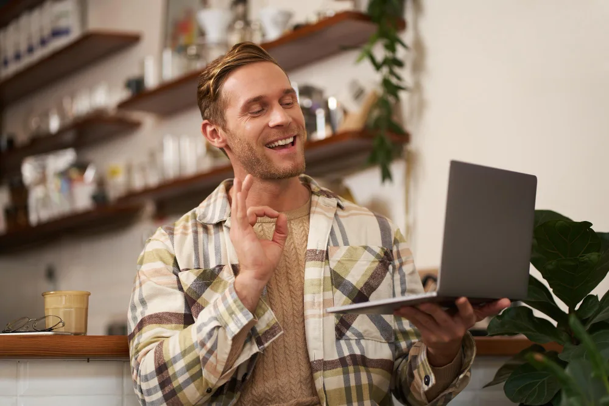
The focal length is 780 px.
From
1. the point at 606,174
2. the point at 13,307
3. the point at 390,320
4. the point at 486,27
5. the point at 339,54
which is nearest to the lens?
the point at 390,320

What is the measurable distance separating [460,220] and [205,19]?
261 centimetres

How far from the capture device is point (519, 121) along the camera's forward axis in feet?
8.86

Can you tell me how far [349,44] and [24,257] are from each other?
3220mm

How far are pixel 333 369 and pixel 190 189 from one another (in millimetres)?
2281

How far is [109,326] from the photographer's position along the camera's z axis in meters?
4.28

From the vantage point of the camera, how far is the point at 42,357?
1800mm

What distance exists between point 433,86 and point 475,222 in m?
1.67

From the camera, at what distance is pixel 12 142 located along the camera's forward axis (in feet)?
18.3

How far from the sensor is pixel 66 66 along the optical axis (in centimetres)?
511

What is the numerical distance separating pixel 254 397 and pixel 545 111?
1449 mm

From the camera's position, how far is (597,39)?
2451mm

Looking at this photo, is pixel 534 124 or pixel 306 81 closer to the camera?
pixel 534 124

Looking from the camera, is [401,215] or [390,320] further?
[401,215]

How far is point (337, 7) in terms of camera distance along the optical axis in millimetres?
3230

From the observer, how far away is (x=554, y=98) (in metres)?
2.58

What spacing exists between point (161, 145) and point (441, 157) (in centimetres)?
179

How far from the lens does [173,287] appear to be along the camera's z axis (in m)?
1.79

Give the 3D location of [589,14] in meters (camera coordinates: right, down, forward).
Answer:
(0.90, -0.60, 2.48)

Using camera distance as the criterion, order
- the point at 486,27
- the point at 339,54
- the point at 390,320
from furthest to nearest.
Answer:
the point at 339,54
the point at 486,27
the point at 390,320

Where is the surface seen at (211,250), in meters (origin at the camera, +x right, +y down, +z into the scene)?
(-0.22, 0.11, 1.88)

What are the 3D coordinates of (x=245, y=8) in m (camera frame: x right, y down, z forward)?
(-0.29, -0.95, 3.80)

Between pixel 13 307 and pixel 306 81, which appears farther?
pixel 13 307
